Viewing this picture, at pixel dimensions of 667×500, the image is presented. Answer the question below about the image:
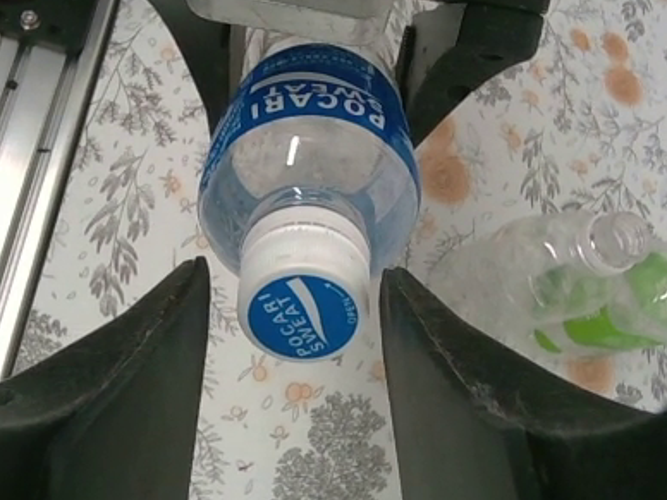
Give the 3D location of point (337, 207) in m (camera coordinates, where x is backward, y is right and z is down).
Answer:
(-0.161, 0.001, -0.010)

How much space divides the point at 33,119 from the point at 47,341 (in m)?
0.140

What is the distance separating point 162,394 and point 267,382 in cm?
32.8

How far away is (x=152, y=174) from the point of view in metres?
0.427

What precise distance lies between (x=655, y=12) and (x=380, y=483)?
0.518 metres

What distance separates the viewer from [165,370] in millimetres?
98

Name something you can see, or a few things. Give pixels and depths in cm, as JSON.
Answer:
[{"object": "blue-label bottle", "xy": [308, 155], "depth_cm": 16.7}]

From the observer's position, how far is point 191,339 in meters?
0.120

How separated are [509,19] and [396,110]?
4.0 cm

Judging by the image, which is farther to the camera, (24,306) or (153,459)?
(24,306)

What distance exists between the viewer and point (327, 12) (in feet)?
0.420

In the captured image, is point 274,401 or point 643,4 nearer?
point 274,401

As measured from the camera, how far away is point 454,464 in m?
0.078

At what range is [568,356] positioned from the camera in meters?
0.497

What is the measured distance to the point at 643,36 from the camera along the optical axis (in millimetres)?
631

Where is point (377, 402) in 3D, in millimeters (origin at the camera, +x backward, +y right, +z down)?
(-439, 27, 96)

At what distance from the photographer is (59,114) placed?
418 mm

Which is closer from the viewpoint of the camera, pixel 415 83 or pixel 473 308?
pixel 415 83
